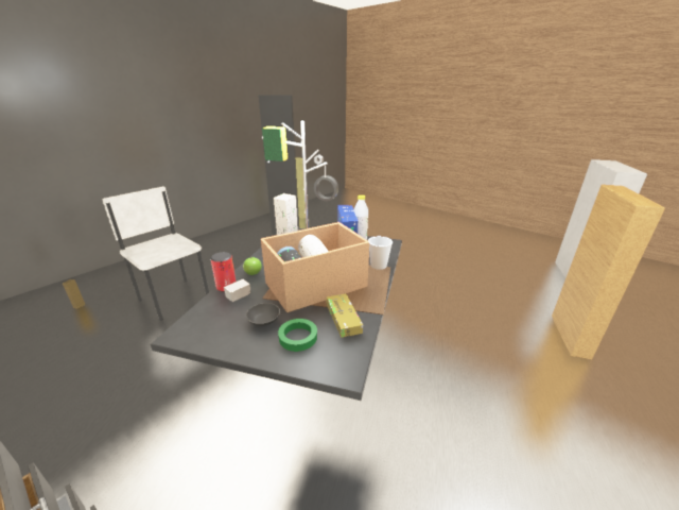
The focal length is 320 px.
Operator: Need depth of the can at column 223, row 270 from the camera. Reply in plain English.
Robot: 1.064 m.
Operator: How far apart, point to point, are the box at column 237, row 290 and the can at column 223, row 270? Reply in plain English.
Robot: Straight line: 0.083 m.
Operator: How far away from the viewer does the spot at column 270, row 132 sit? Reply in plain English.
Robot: 1.048 m, roughly.
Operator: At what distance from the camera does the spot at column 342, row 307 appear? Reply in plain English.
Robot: Maybe 0.971 m.
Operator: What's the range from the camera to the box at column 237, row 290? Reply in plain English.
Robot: Estimated at 1.049 m.
